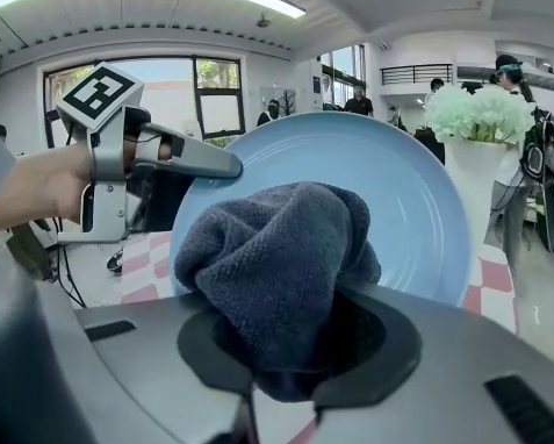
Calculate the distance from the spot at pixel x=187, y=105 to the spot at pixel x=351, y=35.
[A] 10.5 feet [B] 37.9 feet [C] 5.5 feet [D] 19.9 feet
A
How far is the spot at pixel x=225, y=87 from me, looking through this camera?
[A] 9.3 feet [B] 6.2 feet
A
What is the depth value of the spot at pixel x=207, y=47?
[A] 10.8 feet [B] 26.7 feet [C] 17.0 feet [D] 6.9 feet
D
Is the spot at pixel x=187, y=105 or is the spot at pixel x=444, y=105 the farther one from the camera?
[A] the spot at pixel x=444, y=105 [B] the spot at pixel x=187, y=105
B
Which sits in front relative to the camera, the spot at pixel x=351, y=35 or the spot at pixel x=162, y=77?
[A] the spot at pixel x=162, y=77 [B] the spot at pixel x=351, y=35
B
